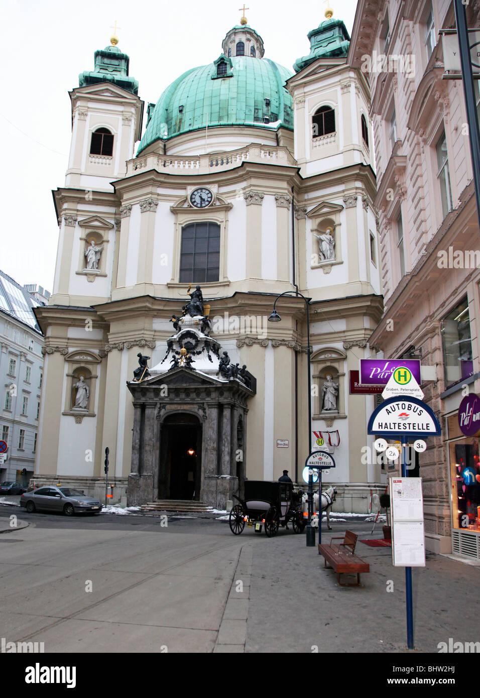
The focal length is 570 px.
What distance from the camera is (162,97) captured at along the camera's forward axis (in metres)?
46.9

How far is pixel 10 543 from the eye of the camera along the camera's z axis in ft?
47.8

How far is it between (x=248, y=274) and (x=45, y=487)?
15.6m

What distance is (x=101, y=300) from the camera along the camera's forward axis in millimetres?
35781

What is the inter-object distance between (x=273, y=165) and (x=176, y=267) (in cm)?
835

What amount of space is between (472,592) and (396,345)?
408 inches

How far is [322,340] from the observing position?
32.5 meters

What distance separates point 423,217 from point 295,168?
806 inches

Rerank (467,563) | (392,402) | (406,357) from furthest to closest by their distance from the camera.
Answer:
(406,357), (467,563), (392,402)

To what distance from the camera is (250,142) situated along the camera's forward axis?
129ft

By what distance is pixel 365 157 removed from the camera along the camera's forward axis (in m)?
35.6

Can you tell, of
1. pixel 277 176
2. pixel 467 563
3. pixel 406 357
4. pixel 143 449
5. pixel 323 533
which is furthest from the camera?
pixel 277 176

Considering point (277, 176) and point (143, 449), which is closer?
point (143, 449)

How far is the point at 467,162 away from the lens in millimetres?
11414

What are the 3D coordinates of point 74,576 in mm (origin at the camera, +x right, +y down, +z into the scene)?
(-2869, 3928, 9828)

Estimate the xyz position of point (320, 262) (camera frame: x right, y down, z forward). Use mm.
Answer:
(4754, -5112, 33750)

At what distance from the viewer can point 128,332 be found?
109 feet

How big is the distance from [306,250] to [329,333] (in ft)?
18.2

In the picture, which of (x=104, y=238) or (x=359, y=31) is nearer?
(x=359, y=31)

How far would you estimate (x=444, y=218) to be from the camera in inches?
522

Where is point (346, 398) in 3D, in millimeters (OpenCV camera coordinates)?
(5721, 2691, 30625)

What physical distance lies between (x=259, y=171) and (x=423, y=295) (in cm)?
2164

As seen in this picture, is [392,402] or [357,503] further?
[357,503]
